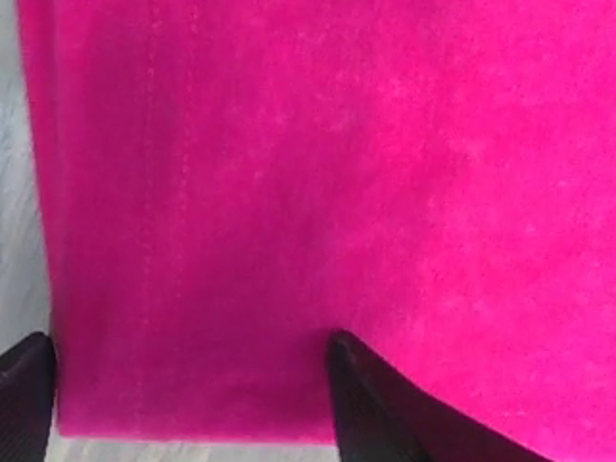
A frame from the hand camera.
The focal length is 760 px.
**Question:** gripper pushed 10 millimeters where it points... still short of the cloth near (436, 68)? True or false?
**Answer:** True

**Question:** For this frame, decide whether the end effector is aligned with the cloth near (436, 68) to within 30 millimeters. True or false?
**Answer:** False

